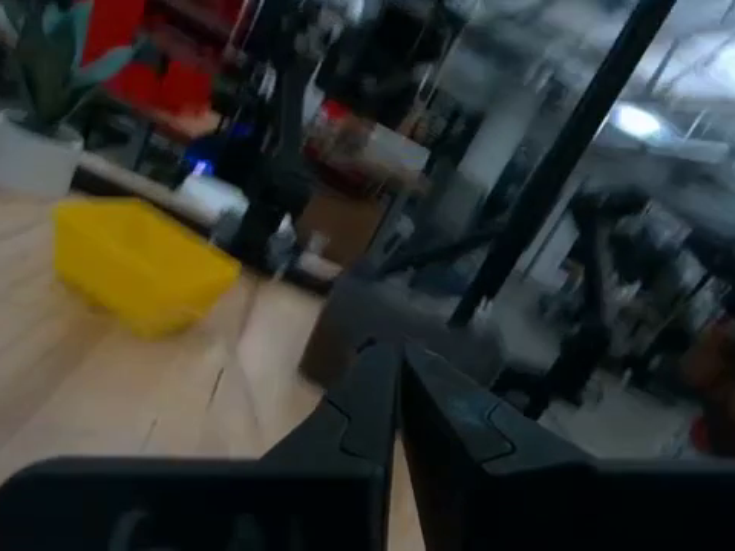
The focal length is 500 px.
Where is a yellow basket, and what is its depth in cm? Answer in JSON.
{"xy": [132, 259], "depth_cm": 44.5}
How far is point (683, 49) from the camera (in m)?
3.838
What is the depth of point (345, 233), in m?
2.450
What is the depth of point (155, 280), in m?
0.449
